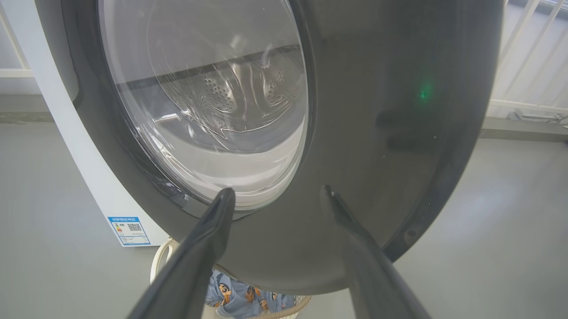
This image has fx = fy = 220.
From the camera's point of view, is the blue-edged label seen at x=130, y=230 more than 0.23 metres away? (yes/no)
Yes.

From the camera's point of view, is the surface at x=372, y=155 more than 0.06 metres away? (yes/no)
Yes.

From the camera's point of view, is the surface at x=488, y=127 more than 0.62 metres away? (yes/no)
Yes.

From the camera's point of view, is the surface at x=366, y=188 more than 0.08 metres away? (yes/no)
Yes.

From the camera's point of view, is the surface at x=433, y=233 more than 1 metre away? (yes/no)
No.

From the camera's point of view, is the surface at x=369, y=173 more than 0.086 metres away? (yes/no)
Yes.

